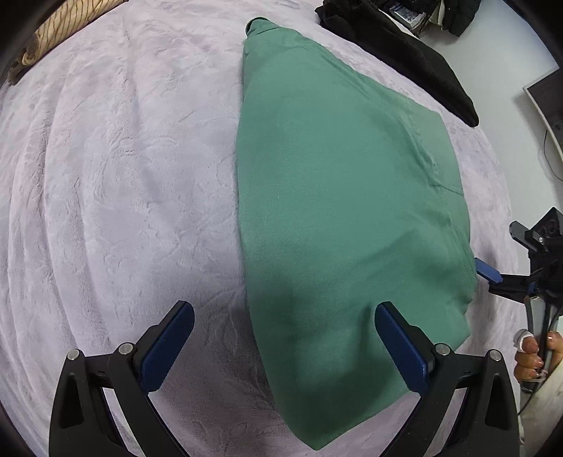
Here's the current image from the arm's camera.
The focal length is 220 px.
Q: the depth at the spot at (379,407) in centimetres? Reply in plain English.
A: Approximately 11.5 cm.
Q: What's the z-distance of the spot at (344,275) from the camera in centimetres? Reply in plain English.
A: Around 13.4 cm.
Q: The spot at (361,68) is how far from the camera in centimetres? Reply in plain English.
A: Roughly 24.4 cm.
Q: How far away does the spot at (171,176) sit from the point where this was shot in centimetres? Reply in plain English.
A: 14.1 cm.
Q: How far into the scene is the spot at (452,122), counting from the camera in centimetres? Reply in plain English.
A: 28.8 cm.
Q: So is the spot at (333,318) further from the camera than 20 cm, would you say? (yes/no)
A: No
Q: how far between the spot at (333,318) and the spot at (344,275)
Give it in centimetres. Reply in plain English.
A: They're about 2.8 cm apart.
